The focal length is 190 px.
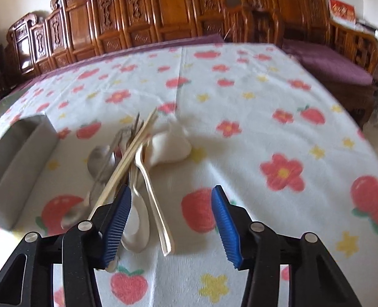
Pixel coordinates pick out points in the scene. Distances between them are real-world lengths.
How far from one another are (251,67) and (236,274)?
0.420m

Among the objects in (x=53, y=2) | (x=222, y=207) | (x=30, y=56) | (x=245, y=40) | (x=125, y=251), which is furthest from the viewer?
(x=30, y=56)

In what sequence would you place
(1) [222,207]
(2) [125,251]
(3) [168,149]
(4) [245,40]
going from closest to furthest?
(1) [222,207], (2) [125,251], (3) [168,149], (4) [245,40]

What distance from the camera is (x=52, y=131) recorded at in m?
0.262

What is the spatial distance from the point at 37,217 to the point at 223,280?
8.98 inches

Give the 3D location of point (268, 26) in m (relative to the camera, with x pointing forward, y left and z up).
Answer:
(0.667, -0.378, 0.566)

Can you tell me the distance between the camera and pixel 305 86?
328 mm

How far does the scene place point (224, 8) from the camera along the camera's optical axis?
3.023 feet

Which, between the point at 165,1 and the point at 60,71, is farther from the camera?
the point at 60,71

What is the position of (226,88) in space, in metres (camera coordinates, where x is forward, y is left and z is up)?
(0.336, -0.073, 0.120)

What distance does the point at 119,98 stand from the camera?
0.355 metres

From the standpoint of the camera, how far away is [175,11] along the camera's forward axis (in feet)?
3.157

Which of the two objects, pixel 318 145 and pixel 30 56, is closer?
pixel 318 145

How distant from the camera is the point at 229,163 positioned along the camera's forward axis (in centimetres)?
21.7

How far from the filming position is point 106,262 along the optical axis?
6.2 centimetres

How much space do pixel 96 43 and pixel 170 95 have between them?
1.183 meters

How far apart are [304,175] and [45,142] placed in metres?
0.374

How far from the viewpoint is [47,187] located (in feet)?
0.694

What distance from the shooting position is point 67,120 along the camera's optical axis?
32.7 centimetres

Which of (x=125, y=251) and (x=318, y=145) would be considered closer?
(x=125, y=251)

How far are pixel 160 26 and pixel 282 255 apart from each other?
4.285 feet

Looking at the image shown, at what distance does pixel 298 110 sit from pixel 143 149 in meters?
0.254

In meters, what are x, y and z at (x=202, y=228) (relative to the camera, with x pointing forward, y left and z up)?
(0.167, -0.014, -0.070)
